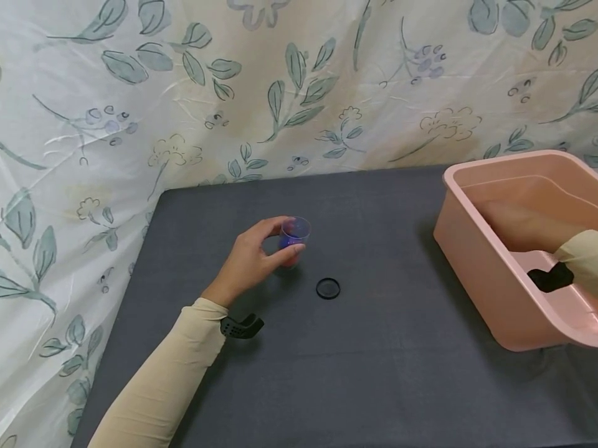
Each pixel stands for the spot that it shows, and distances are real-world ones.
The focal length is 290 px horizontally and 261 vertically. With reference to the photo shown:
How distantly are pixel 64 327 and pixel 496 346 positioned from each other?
25.97 inches

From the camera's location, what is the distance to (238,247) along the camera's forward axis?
433mm

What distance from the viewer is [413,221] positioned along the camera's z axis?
0.631m

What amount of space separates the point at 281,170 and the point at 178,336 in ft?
1.568

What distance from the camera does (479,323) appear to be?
481 mm

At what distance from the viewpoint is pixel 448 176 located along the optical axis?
47.1cm

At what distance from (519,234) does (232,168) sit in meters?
0.589

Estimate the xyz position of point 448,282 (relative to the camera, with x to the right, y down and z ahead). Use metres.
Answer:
(0.275, 0.120, 0.534)

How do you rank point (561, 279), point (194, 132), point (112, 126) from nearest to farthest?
1. point (561, 279)
2. point (112, 126)
3. point (194, 132)

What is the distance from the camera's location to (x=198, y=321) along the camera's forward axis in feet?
1.291

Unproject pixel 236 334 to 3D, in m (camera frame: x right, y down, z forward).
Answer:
(-0.088, 0.173, 0.414)

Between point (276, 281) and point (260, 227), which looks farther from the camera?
point (276, 281)

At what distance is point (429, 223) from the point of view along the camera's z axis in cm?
62.3

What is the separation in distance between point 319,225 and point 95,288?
0.433m

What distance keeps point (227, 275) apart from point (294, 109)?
1.209 ft

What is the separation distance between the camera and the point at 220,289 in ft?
1.359

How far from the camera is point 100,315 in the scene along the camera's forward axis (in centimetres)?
51.6

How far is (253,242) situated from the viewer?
43.1 cm

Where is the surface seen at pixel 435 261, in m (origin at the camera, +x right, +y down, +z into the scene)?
(0.266, 0.081, 0.564)

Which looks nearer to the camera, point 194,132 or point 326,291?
point 326,291

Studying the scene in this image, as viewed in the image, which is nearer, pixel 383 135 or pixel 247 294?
pixel 247 294

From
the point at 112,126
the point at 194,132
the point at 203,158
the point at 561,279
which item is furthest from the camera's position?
the point at 203,158

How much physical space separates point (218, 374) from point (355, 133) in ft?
1.899
